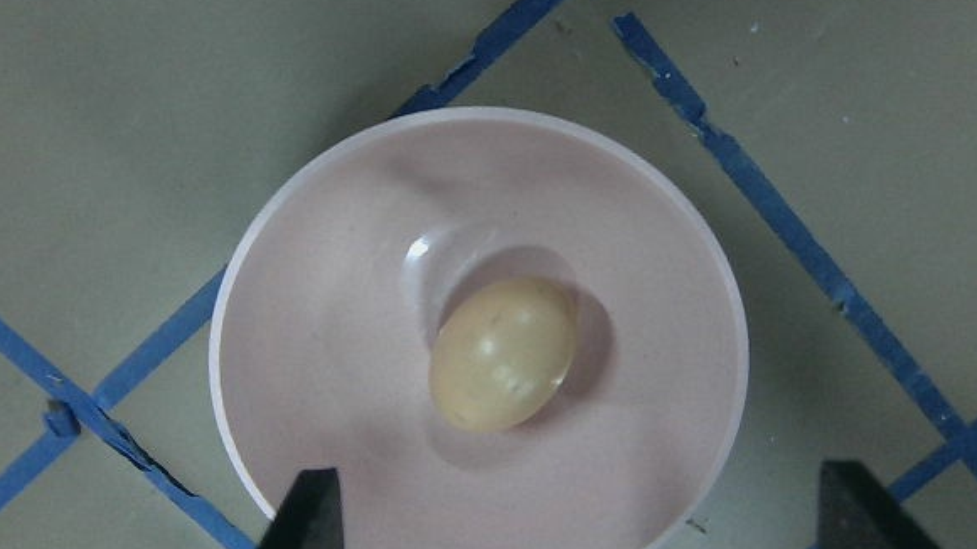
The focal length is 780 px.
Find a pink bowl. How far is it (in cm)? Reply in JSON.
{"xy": [432, 204], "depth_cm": 26.3}
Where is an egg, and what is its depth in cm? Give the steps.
Pixel: (502, 354)
Endpoints: (503, 280), (503, 428)
Apparent span = 428 - 280 = 148 px
True span: about 4.8 cm
Distance from the camera = focal length * true span / apparent span = 780 * 4.8 / 148 = 25.3 cm
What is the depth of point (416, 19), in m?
0.258
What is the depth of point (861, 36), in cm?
26.6
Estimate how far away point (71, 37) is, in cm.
25.4
